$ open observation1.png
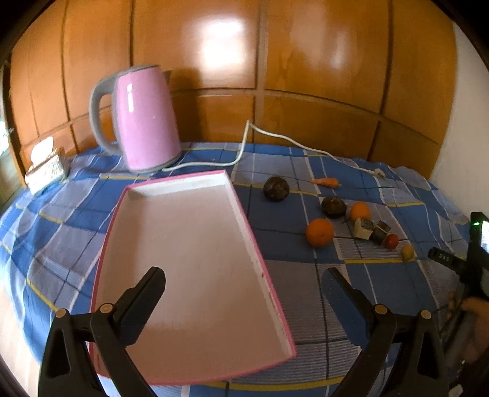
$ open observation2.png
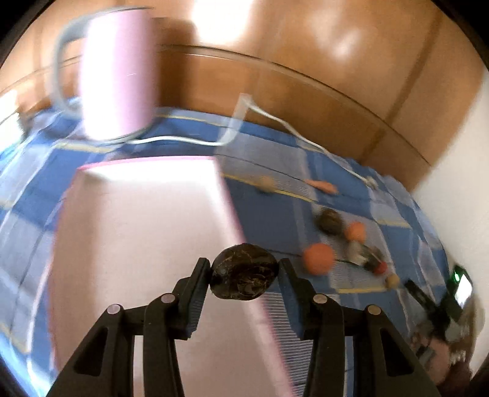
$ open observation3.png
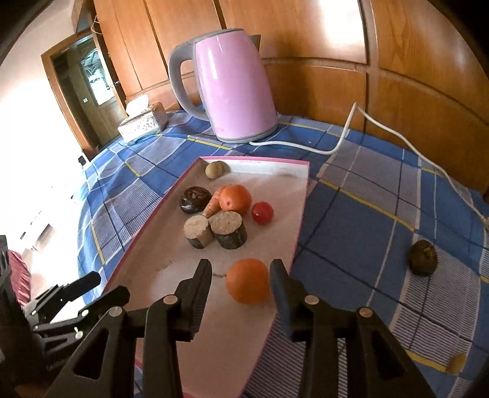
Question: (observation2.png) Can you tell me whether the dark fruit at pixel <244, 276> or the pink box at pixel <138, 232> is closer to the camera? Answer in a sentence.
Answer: Of the two, the dark fruit at pixel <244, 276> and the pink box at pixel <138, 232>, the one nearest the camera is the dark fruit.

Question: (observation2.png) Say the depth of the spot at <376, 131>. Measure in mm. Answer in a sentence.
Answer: The estimated depth of the spot at <376, 131> from the camera is 401 millimetres.

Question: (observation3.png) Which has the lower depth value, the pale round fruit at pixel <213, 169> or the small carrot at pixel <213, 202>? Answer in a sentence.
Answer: Of the two, the pale round fruit at pixel <213, 169> and the small carrot at pixel <213, 202>, the one nearest the camera is the small carrot.

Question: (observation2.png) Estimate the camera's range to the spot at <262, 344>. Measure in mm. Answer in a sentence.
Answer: The camera's distance to the spot at <262, 344> comes out to 136 millimetres.

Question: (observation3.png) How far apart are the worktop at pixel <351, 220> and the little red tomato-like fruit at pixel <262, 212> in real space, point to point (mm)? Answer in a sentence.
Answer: The distance of the worktop at pixel <351, 220> from the little red tomato-like fruit at pixel <262, 212> is about 113 millimetres.

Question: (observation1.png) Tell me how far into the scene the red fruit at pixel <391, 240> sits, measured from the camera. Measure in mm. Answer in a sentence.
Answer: Along the camera's viewing axis, the red fruit at pixel <391, 240> is 230 millimetres out.

